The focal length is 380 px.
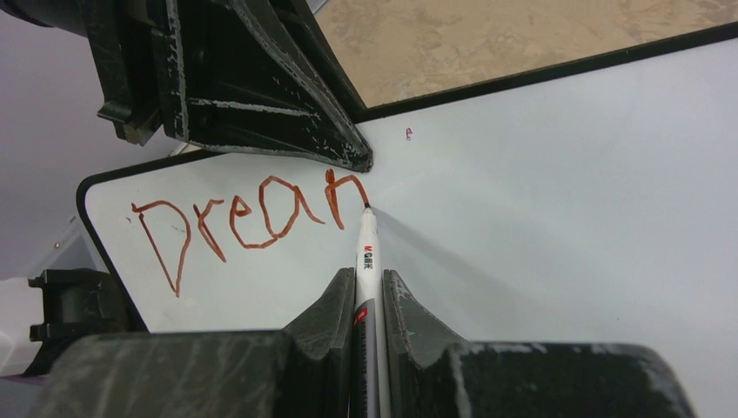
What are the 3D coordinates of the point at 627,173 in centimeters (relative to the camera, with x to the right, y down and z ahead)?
(10.4, -1.7, 15.5)

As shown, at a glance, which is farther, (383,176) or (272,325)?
(272,325)

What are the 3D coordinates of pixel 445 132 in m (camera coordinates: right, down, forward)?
(0.030, -0.036, 0.165)

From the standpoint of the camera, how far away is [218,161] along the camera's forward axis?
192 mm

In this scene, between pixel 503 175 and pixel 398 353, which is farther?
pixel 503 175

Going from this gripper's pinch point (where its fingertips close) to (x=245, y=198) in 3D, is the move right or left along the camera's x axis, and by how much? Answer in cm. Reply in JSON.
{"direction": "left", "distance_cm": 6.6}

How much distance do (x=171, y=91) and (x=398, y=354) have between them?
12.3cm

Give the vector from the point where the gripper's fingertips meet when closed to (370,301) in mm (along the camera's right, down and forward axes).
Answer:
(0, 1, -31)

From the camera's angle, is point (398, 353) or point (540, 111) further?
point (540, 111)

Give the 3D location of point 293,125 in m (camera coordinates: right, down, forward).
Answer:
(-0.036, -0.039, 0.165)

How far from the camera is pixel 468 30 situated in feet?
1.528

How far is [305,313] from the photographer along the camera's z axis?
0.095m

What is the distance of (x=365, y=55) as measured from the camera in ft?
1.681

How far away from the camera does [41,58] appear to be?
43.3 centimetres

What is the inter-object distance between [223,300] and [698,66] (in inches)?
9.87

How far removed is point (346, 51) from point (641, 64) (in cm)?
44.7

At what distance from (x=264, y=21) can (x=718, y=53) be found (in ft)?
0.522

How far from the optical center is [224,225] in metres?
0.207

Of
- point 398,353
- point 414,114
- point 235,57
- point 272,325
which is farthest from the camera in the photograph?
point 272,325

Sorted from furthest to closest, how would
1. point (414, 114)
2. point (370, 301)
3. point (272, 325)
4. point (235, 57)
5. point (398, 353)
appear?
point (272, 325) > point (414, 114) > point (235, 57) > point (370, 301) > point (398, 353)

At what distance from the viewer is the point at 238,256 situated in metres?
0.213

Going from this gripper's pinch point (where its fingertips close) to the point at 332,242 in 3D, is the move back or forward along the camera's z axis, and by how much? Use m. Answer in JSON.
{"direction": "forward", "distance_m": 0.049}

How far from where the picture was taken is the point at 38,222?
53.5 cm

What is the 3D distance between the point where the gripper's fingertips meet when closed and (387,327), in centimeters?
4.4

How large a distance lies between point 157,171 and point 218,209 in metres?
0.038

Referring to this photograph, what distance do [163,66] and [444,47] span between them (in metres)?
0.407

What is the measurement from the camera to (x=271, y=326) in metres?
0.224
